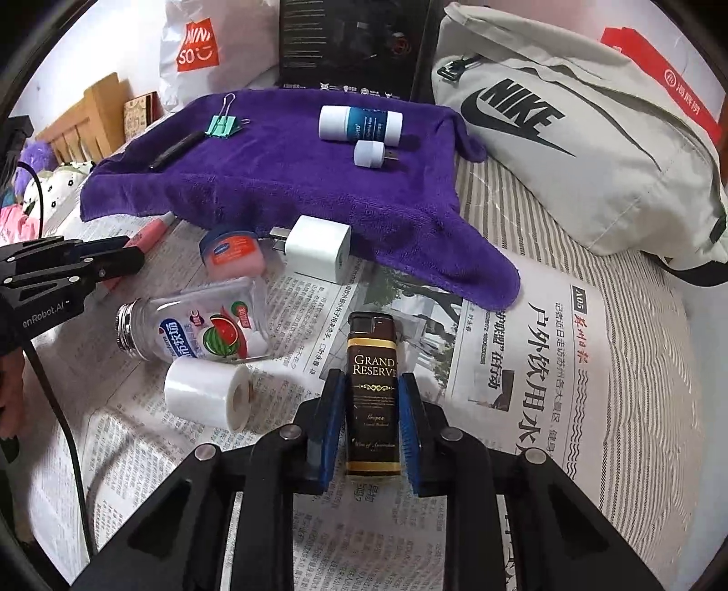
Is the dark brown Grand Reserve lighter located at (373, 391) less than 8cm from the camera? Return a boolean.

false

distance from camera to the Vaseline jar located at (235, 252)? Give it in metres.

Around 0.137m.

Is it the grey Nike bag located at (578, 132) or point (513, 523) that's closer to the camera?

Point (513, 523), I think.

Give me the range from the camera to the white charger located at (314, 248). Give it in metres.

That's 0.135m.

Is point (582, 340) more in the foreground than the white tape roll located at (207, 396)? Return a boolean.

false

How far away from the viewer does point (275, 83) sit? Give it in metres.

I'd say 0.320m.

